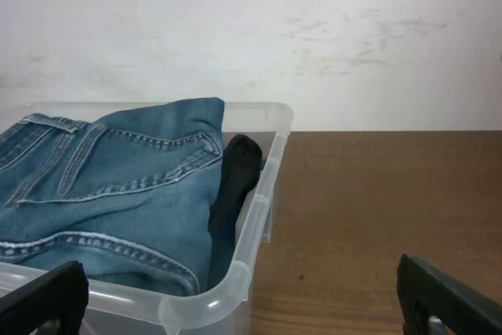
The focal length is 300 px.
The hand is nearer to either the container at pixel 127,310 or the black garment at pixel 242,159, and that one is the container.
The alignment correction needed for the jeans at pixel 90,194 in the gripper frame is 0.11 m to the left and 0.04 m down.
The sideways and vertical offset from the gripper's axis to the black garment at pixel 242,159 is 0.01 m to the right and 0.04 m down.
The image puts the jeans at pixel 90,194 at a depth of 0.23 m.
